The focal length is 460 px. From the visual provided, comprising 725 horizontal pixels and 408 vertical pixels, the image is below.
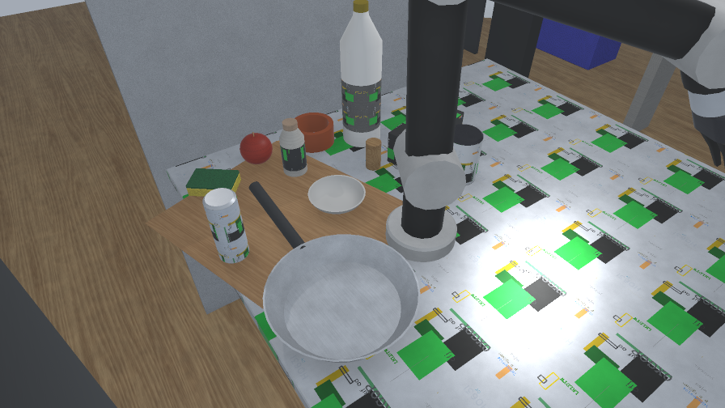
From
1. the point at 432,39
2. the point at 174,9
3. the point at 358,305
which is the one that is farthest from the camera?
the point at 174,9

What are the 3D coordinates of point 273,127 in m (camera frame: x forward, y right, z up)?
(1.423, -0.275, 0.235)

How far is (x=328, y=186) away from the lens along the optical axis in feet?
3.122

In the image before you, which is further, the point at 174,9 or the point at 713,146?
the point at 174,9

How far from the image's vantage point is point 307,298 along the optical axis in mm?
750

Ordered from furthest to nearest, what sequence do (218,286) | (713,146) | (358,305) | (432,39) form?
(218,286) > (713,146) > (358,305) > (432,39)

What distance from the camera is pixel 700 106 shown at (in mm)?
697

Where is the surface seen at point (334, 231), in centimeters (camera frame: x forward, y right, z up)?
(87.0, -5.2, -5.1)

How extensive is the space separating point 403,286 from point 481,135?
35.5cm

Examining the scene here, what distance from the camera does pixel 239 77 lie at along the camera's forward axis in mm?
1267

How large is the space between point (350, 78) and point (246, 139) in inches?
10.10

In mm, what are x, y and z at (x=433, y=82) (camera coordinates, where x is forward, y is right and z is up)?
(609, 93, 160)

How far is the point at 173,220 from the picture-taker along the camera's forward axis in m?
0.893

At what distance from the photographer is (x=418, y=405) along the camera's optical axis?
24.49 inches

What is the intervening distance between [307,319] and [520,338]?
1.065 feet

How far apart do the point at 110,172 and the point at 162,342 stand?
1.143 meters

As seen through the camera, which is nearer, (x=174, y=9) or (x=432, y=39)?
(x=432, y=39)

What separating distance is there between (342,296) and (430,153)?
0.269 metres

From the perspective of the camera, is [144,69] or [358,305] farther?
[144,69]

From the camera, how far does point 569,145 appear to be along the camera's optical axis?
107.7cm

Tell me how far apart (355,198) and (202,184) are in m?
0.309

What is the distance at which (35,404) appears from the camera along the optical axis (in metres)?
0.769

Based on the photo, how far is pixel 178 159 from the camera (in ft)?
4.262
